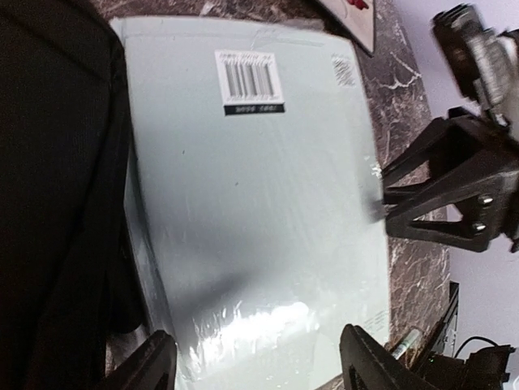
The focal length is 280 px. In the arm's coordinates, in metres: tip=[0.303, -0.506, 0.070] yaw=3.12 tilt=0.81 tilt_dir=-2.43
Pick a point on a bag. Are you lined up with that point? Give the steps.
Bag: at (66, 123)
Where the gripper would land if lowered straight down: (219, 322)
Error right in the picture ≈ -0.065 m
Error up in the picture ≈ 0.085 m
Picture right, in the arm's axes = (cos(yaw), sin(yaw)) = (cos(3.12), sin(3.12)) = (-1.000, 0.022)
Picture up, in the arm's axes = (-sin(yaw), cos(yaw)) = (-0.022, -1.000)
Move = error right · picture right + error up · picture up = -0.065 · (-1.000, 0.022) + 0.085 · (-0.022, -1.000) = (0.063, -0.086) m
New position = tip + move = (0.303, -0.506) + (0.063, -0.086) = (0.366, -0.592) m
Length of the move = √(0.063² + (-0.086)²) = 0.107 m
Lined up (within 0.02 m)? 0.107 ≥ 0.02, so no
